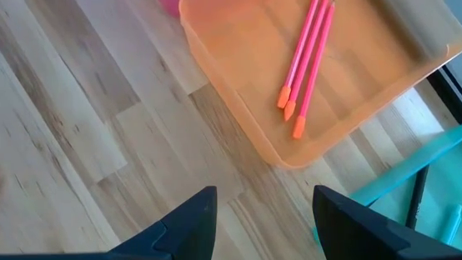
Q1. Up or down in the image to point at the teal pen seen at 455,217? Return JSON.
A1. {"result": "down"}

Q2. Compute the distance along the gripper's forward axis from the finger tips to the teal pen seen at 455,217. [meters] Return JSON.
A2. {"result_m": 0.172}

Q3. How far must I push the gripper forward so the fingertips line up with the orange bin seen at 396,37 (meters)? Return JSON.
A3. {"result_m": 0.281}

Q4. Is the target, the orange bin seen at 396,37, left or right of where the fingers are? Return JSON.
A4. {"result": "right"}

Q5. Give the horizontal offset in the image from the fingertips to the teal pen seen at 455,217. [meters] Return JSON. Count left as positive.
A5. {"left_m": -0.241}

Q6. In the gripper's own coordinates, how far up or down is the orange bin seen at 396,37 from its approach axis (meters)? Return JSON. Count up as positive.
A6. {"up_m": 0.071}

